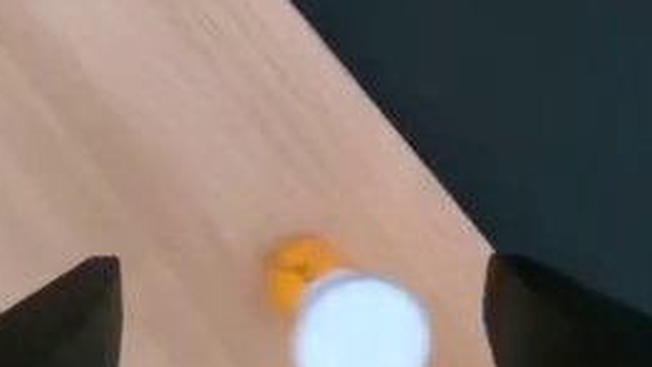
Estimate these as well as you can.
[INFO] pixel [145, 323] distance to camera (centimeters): 20.9
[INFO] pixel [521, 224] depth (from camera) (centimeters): 27.9
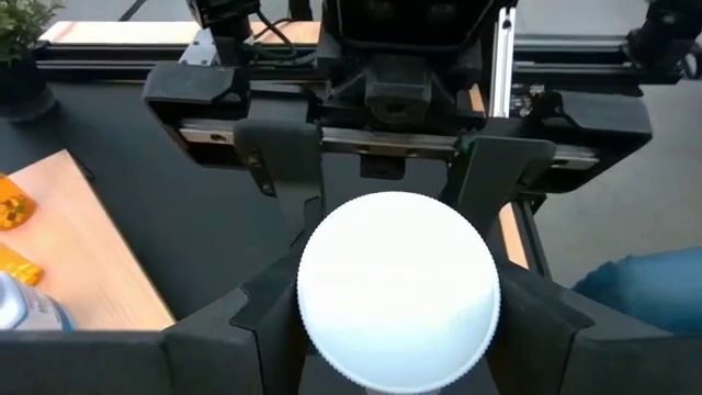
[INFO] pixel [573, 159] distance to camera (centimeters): 14.3
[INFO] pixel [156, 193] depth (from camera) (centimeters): 40.8
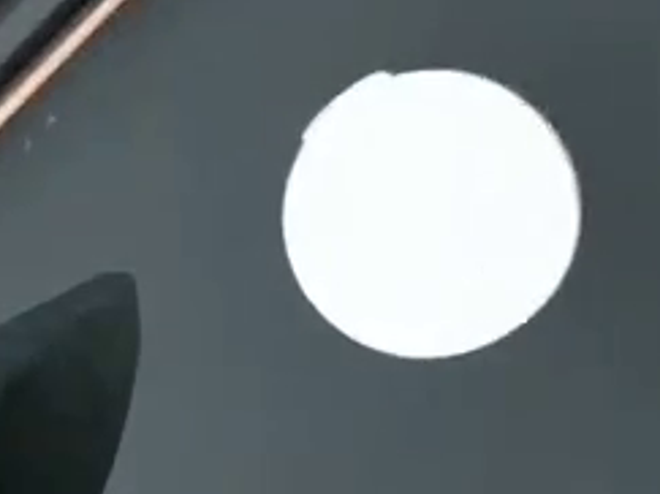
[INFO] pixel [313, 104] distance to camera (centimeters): 19.8
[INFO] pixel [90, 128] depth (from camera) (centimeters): 20.7
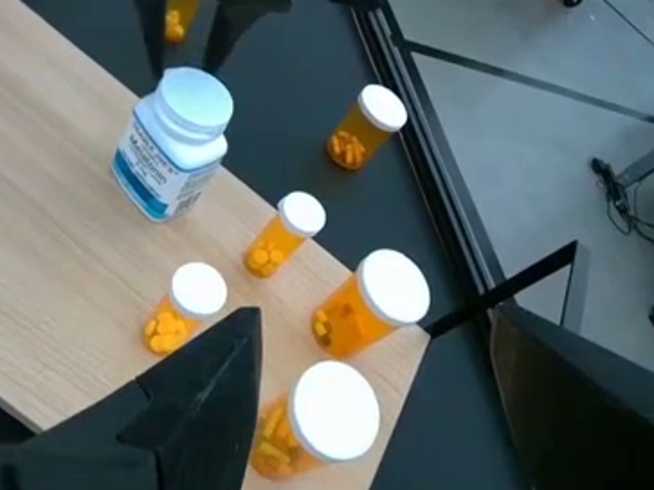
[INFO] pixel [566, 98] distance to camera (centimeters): 297.6
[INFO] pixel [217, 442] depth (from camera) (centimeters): 7.7
